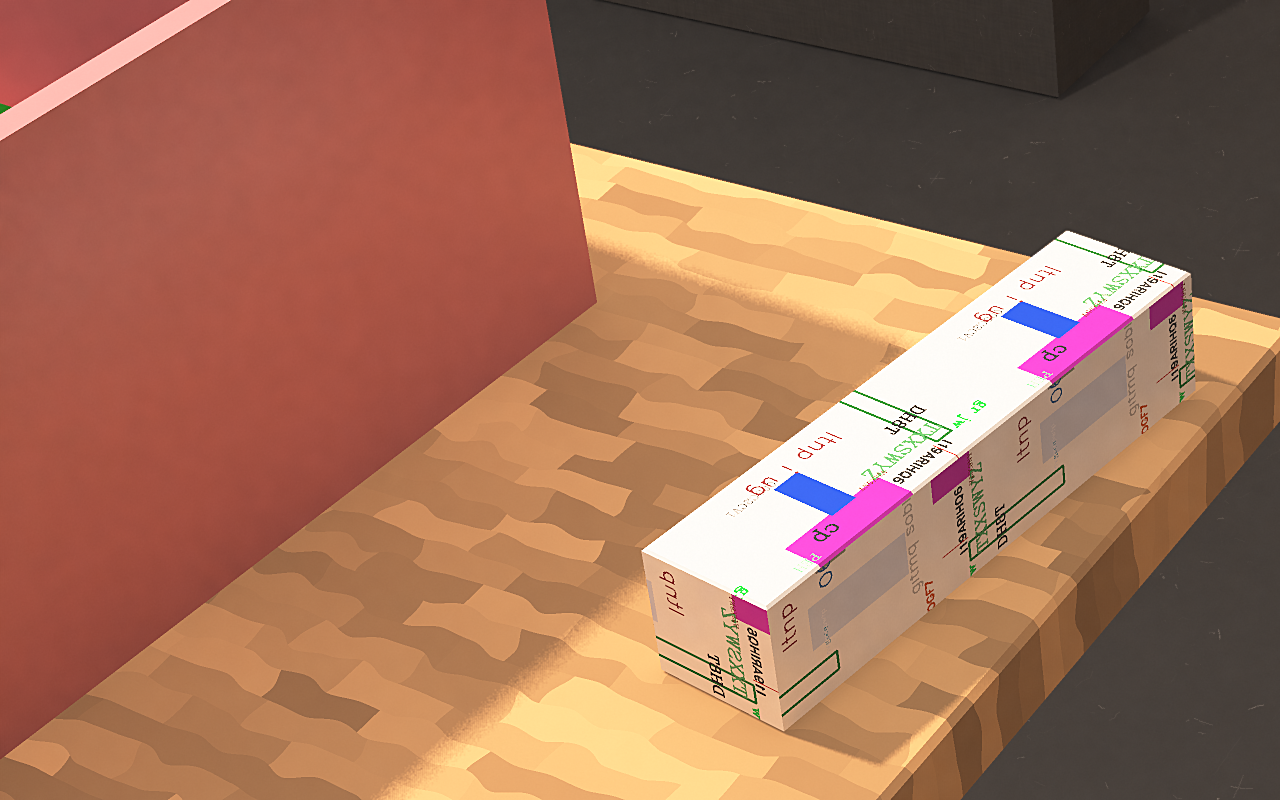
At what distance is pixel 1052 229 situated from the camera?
7.509 ft

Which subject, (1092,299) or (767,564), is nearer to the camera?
(767,564)

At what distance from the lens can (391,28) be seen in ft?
2.949

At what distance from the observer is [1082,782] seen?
1.793m

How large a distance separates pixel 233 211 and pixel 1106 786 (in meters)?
1.034

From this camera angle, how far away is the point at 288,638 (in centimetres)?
88.6

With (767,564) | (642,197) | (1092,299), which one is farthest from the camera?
(642,197)

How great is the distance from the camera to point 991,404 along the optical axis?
0.860 m

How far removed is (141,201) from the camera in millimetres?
841

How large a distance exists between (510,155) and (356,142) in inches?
2.77

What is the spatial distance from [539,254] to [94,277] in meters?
0.187

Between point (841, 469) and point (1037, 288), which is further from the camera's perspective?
point (1037, 288)

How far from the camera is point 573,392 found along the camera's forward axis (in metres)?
0.970

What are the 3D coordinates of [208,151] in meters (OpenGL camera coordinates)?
(-0.120, 0.069, -0.855)

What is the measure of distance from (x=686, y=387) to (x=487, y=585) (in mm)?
108

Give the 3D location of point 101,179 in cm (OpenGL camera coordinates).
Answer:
(-14.5, 5.9, -82.7)

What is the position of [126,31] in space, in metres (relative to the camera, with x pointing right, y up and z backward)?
(-0.182, 0.130, -1.088)

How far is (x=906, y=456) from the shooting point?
845 mm

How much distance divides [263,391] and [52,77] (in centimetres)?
28.4

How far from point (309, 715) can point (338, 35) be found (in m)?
0.194

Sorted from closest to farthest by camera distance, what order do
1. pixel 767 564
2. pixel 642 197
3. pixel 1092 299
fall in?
pixel 767 564 < pixel 1092 299 < pixel 642 197

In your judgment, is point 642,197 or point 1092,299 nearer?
point 1092,299

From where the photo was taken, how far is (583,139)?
2495 mm
